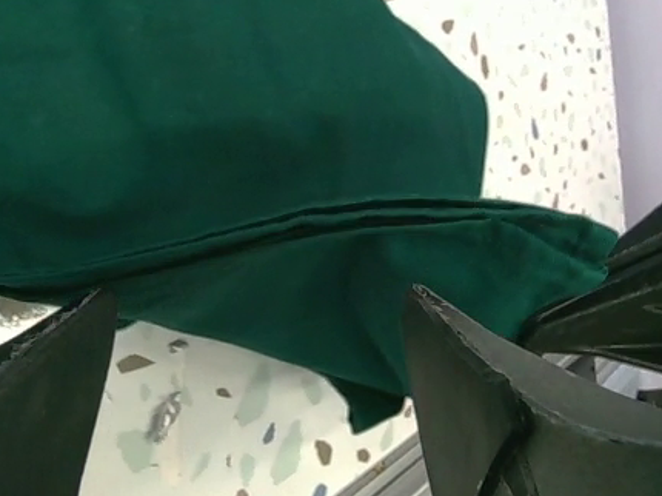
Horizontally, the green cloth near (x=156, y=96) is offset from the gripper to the left.
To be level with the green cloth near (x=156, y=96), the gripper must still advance 88 mm.
